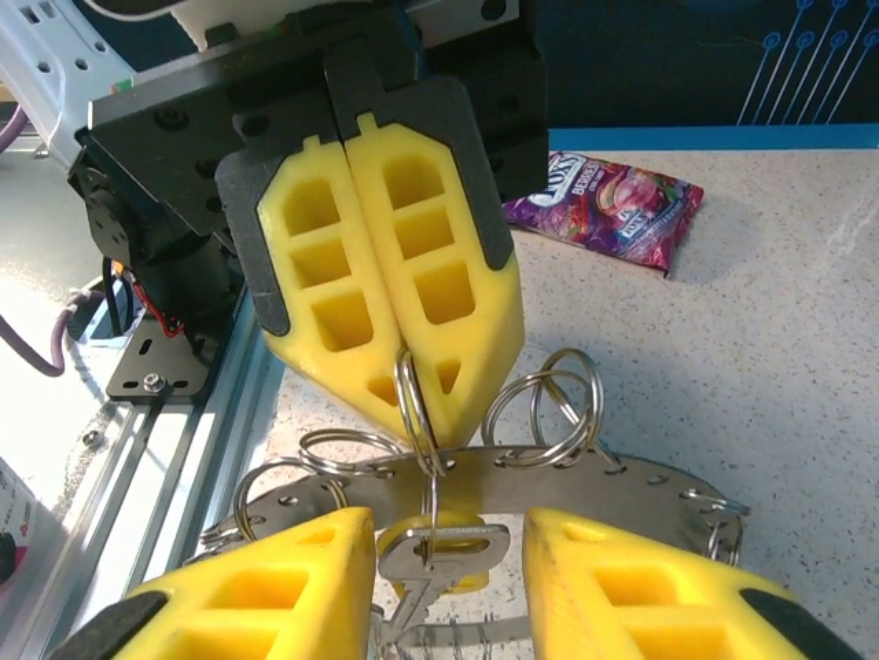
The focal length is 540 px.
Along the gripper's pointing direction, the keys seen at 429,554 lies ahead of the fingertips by 0.008 meters.
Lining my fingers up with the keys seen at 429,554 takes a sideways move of 0.004 meters left.
